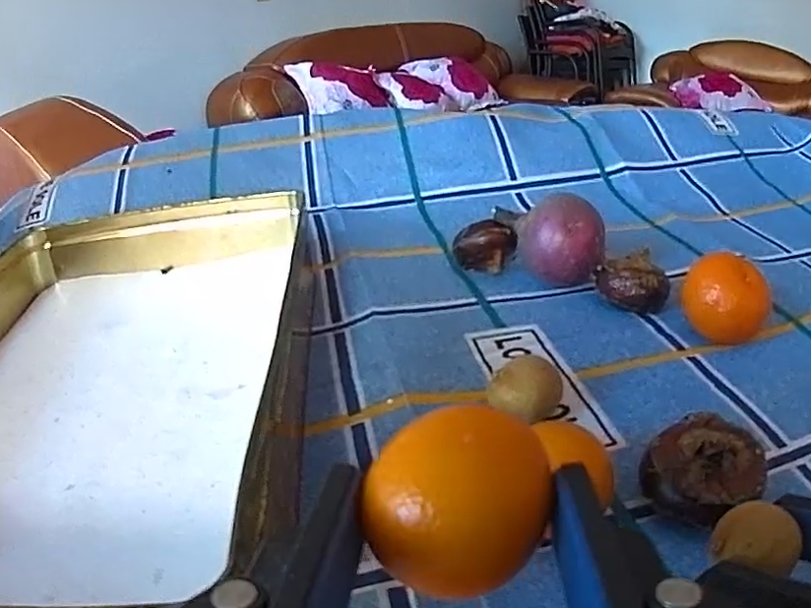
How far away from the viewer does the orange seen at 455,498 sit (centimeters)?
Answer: 10.2 centimeters
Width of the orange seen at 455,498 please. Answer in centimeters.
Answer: 3.5 centimeters
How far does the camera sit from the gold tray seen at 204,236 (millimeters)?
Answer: 345 millimeters
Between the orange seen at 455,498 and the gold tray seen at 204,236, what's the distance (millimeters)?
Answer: 302 millimeters
